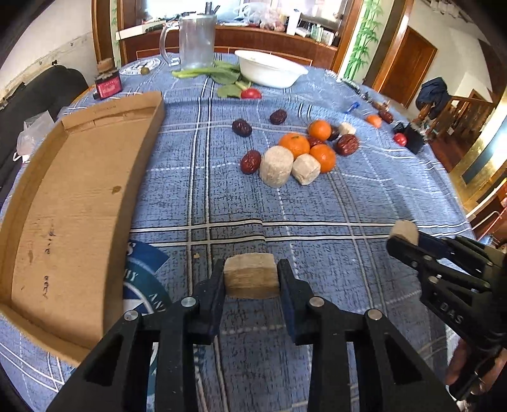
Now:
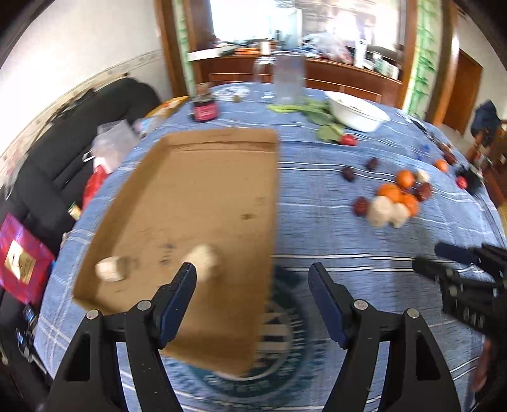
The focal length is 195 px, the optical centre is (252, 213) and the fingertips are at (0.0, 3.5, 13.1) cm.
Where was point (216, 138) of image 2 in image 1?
[103, 113]
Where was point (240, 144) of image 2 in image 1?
[126, 115]
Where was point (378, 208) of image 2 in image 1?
[271, 160]
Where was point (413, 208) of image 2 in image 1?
[328, 160]
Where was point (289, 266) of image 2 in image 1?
[151, 241]
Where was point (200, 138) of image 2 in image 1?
[89, 116]
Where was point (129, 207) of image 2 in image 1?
[27, 201]
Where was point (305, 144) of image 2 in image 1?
[198, 104]
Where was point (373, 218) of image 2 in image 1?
[266, 174]
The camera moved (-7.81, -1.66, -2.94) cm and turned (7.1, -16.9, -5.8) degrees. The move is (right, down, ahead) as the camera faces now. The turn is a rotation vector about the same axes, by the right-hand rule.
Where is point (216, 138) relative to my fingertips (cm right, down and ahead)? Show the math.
In image 1: (103, 113)
Lens distortion: too large to triangulate
Estimated depth ≈ 30.1 cm
Right of the camera ≈ -6.0 cm
Down from the camera ≈ -12.3 cm
From the fingertips = (right, down, depth) - fingertips = (-6.0, -12.3, 30.1) - (0.0, 3.5, 13.1) = (-6.0, -15.8, 17.0) cm
Between the fingers? no
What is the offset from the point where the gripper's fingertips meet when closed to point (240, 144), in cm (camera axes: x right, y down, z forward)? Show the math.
In image 1: (126, 115)
Lens distortion: too large to triangulate
Estimated depth ≈ 30.3 cm
Right of the camera ≈ -2.0 cm
Down from the camera ≈ -11.2 cm
From the fingertips = (right, down, depth) - fingertips = (-2.0, -11.2, 30.3) - (0.0, 3.5, 13.1) = (-2.0, -14.7, 17.2) cm
Between the fingers? no
